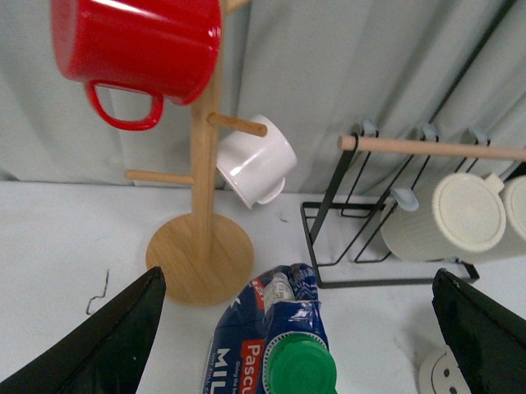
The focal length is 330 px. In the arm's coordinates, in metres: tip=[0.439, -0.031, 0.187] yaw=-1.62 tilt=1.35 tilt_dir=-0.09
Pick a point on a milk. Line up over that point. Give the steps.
Milk: pixel (274, 345)
Spot straight below the gripper: (256, 353)
Error right in the image ≈ 0.007 m
Error up in the image ≈ 0.001 m
Image right, in the arm's axes = (cos(yaw), sin(yaw)) = (cos(-1.62), sin(-1.62)) = (-0.049, -0.999)
Image up, in the arm's axes = (-sin(yaw), cos(yaw)) = (0.999, -0.049)
Move = error right × image right + error up × image up = 0.007 × (-0.049, -0.999) + 0.001 × (0.999, -0.049) = (0.001, -0.007) m
Target = tip + move = (0.439, -0.031) + (0.001, -0.007) = (0.440, -0.038) m
Length of the move = √(0.001² + (-0.007)²) = 0.007 m
Lined up before moving (within 0.02 m)? 0.007 < 0.02, so yes
